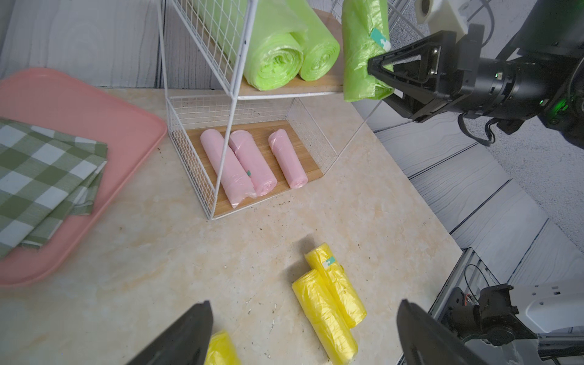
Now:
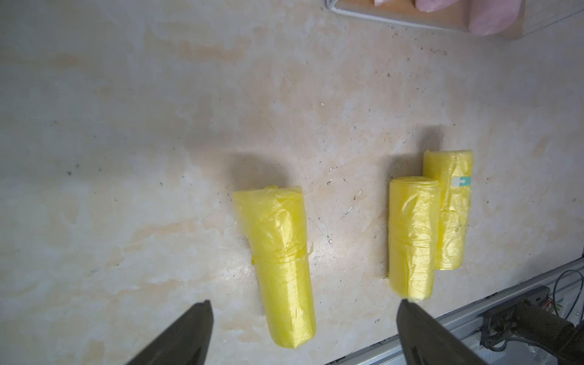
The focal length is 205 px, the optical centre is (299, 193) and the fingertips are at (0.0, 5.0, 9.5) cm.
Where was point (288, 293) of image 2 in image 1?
out of view
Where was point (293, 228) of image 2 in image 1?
[225, 361]
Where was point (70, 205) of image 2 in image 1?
out of view
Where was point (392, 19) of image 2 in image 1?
[249, 205]
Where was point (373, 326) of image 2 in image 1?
out of view
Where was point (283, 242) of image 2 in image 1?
out of view
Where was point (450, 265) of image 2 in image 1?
[358, 318]
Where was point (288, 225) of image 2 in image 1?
[219, 361]
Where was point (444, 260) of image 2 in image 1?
[352, 317]
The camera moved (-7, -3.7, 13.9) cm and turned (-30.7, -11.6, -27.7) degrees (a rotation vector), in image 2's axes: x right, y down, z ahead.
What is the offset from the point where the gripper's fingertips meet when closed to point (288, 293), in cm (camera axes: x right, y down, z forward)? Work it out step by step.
In image 1: out of view, so can't triangulate
Estimated depth: about 17.9 cm
Right of the camera: about -1.0 cm
Down from the camera: about 8.2 cm
From the fingertips = (right, down, depth) - fingertips = (-1.0, 8.2, 17.9) - (0.0, 5.0, 9.5) = (-1.0, 3.2, 8.4) cm
Would the fingertips close on that exact spot? no
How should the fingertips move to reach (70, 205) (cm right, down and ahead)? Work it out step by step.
In image 1: out of view, so can't triangulate
Estimated depth: about 15.6 cm
Right of the camera = (x - centre x) * depth / focal length = (70 - 299) * 15.6 / 205 = -17.4 cm
Down from the camera = (y - centre y) * depth / focal length = (205 - 193) * 15.6 / 205 = 0.9 cm
From the fingertips = (right, down, depth) - fingertips = (-17.4, 0.9, 15.6) - (0.0, 5.0, 9.5) = (-17.4, -4.1, 6.1) cm
Would the fingertips close on that exact spot? no
